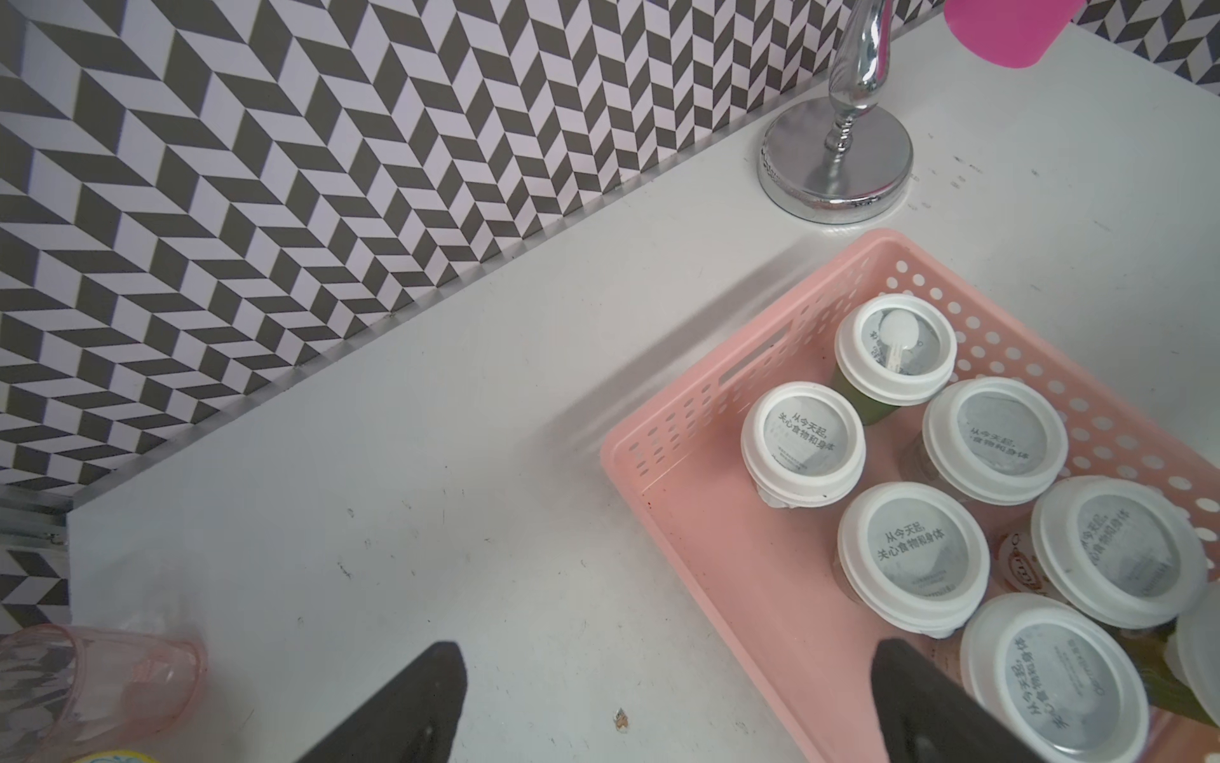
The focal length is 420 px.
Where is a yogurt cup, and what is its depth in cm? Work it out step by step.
Pixel: (802, 433)
Edge pixels: (801, 382), (804, 506)
Size in pixels = sqrt((804 - 801)^2 + (506 - 382)^2) = 124 px
Actual size ≈ 7.1 cm
Distance from the camera = focal length * actual size / size in pixels = 420 * 7.1 / 124 = 24.0 cm
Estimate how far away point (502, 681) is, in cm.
28.4
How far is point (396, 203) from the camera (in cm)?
36.2
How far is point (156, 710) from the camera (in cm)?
27.1
